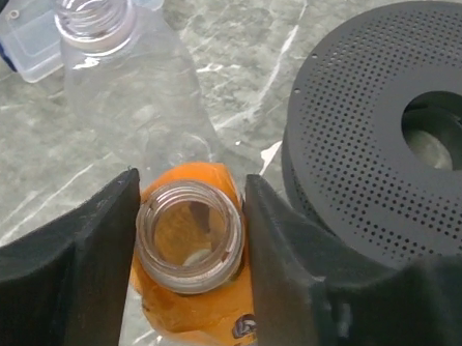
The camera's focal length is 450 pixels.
**Is the x-value of the short stubby orange bottle at <189, 275> larger than that of the black disc in the image?**
no

**If this photo were printed on thin paper and held up to a light, would the black disc look to the left or right of the short stubby orange bottle at <189, 275> when seen from the front?**
right

**Were both items moved onto the same ray from the camera without changing their distances, which would be the occluded one, the black disc or the short stubby orange bottle at <189, 275>?**
the black disc

